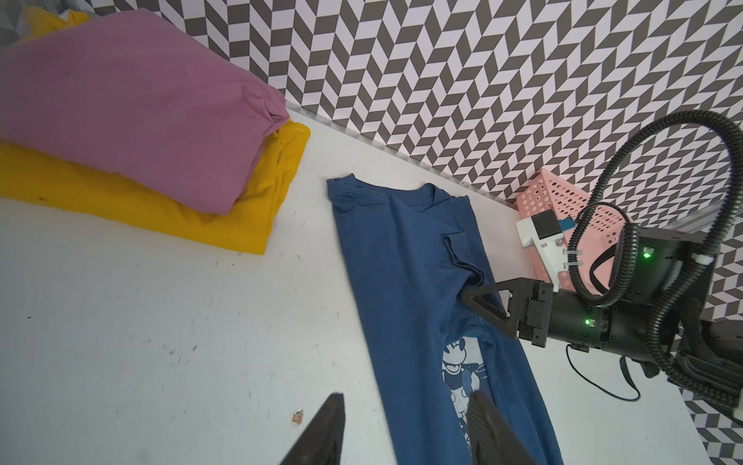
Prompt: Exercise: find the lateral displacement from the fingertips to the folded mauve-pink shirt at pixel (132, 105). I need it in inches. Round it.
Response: Looks like 9 inches left.

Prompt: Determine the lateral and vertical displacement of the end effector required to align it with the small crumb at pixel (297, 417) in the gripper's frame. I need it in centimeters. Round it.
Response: Move 8 centimeters left and 15 centimeters down.

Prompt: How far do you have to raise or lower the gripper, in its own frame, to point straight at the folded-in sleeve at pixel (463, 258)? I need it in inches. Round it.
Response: Move 5 inches down.

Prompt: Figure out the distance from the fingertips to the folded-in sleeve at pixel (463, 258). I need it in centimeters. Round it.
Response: Roughly 35 centimeters.

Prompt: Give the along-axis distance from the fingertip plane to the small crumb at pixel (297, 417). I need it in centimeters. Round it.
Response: Around 8 centimeters to go.

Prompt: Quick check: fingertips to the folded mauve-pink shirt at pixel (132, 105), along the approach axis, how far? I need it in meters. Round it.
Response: Roughly 0.19 meters.

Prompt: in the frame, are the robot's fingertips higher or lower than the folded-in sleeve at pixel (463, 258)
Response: The robot's fingertips are lower in the frame.

